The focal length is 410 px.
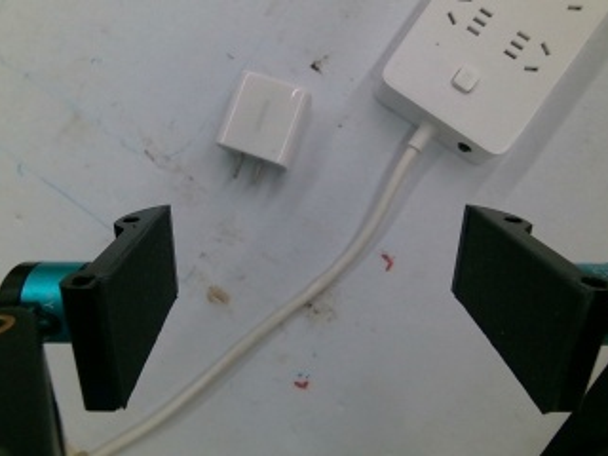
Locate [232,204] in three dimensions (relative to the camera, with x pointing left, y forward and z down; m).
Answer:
(0.048, 0.273, -0.016)

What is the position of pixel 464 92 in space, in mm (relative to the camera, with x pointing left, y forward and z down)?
(-92, 243, -78)

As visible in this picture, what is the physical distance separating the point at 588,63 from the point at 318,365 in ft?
0.848

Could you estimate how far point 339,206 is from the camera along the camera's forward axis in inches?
10.68

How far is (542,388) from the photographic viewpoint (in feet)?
0.273

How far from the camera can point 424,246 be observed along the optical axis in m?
0.269

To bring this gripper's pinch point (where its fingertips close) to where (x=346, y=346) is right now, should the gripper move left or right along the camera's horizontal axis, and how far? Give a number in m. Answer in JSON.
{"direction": "right", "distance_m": 0.024}

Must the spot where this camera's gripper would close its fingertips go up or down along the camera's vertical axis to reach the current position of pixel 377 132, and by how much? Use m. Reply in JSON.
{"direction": "up", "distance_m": 0.065}

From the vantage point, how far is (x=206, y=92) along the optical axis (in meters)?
0.277

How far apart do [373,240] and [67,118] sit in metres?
0.227

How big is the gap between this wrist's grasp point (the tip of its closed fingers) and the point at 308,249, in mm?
159

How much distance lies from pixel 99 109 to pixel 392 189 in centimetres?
20.6

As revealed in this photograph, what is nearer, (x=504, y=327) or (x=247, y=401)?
(x=504, y=327)

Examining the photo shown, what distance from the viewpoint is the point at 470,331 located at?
0.266 meters

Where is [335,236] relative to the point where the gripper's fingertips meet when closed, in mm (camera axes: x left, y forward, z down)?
(-17, 159, 4)

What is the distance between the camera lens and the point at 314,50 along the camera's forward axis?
0.276 m

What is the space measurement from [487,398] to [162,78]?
11.75 inches

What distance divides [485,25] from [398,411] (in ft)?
0.786

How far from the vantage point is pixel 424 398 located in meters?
0.265

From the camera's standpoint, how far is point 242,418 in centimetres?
26.7

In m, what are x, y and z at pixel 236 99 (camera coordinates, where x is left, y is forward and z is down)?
(0.042, 0.253, -0.079)

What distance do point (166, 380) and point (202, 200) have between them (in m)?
0.123

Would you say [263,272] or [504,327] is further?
[263,272]

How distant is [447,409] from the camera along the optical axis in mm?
264

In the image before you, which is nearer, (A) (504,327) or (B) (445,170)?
(A) (504,327)
